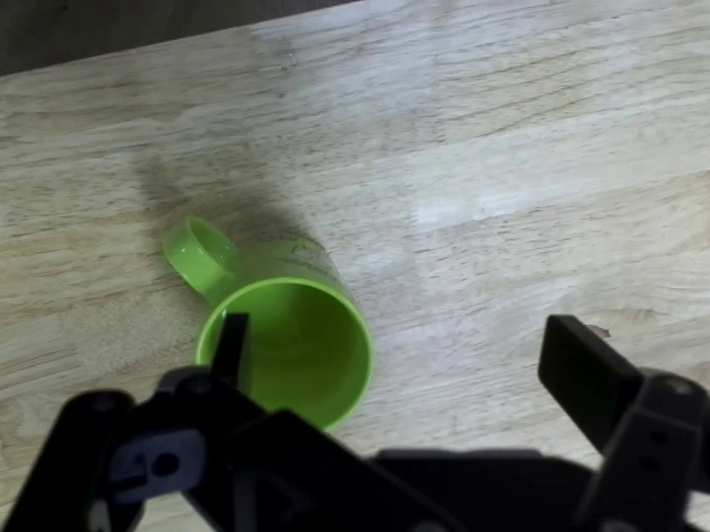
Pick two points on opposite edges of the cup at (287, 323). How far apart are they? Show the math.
Physical size ≈ 12.0 cm
Opposite edges: (165, 241), (369, 378)
Apparent size = √((369 − 165)² + (378 − 241)²) = 246 px
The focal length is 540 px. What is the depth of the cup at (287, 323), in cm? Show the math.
Depth = focal length × physical size / apparent size = 540 × 12.0 / 246 = 26.3 cm
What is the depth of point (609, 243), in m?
0.355
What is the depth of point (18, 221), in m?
0.321
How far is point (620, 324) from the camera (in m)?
0.373
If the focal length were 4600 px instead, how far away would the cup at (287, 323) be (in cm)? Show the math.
Depth = focal length × physical size / apparent size = 4600 × 12.0 / 246 = 224.4 cm
